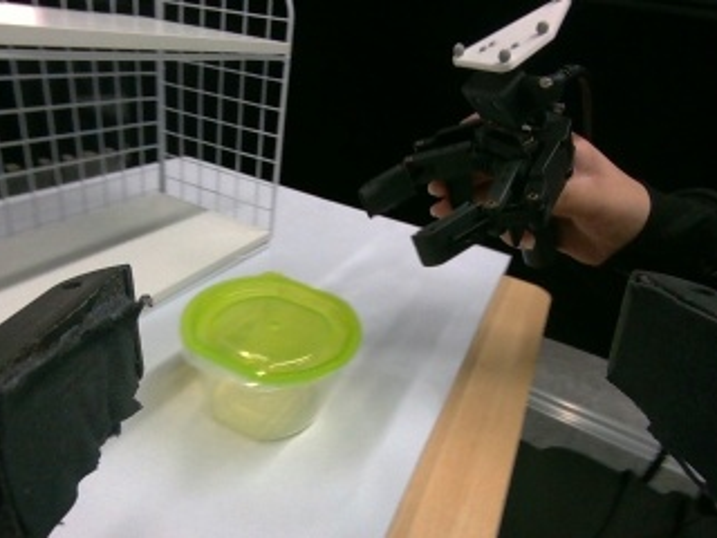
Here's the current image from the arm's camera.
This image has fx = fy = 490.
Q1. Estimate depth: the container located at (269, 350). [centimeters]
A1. 26.9 cm

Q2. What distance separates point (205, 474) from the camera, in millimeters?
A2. 255 mm

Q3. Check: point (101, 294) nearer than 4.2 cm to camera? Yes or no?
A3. No

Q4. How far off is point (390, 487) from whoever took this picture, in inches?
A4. 10.7 in

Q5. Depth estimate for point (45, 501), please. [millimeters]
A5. 62 mm

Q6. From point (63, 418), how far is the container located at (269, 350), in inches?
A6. 8.1 in

